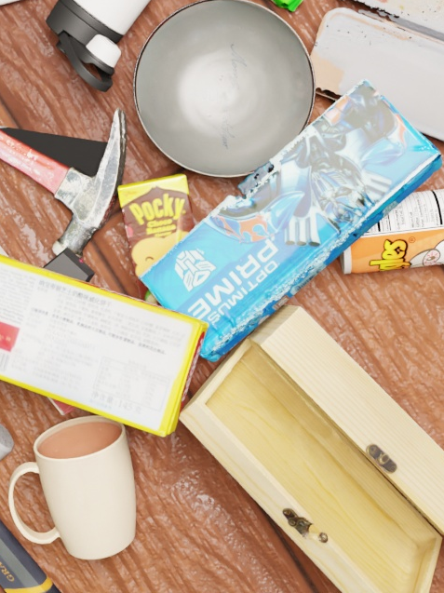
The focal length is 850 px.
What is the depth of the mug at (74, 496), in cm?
74.8
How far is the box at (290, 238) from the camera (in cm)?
67.7
